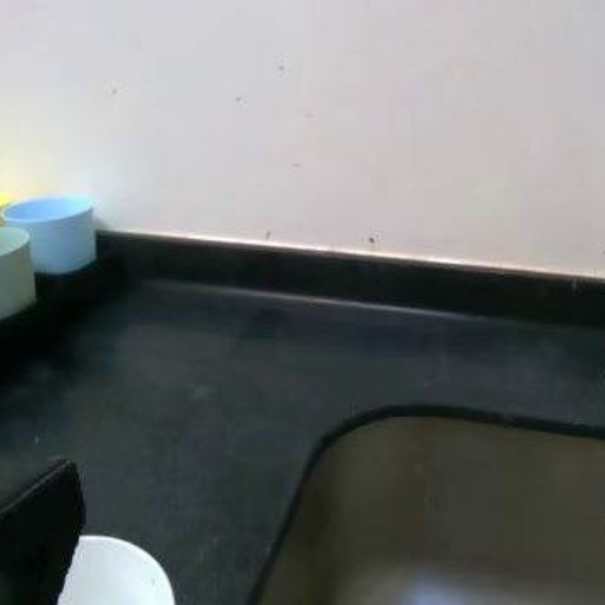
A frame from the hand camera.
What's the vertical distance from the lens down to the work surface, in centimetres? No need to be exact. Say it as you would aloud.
Twenty-four centimetres.
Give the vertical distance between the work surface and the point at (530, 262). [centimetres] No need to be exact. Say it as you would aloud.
Five centimetres.
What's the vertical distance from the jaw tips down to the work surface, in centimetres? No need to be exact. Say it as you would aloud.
Seventeen centimetres.
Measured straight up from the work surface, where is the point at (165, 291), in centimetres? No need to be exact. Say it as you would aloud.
Zero centimetres.
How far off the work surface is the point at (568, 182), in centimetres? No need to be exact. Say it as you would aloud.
Twelve centimetres.
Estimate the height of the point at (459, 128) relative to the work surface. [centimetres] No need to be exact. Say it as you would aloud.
Sixteen centimetres.
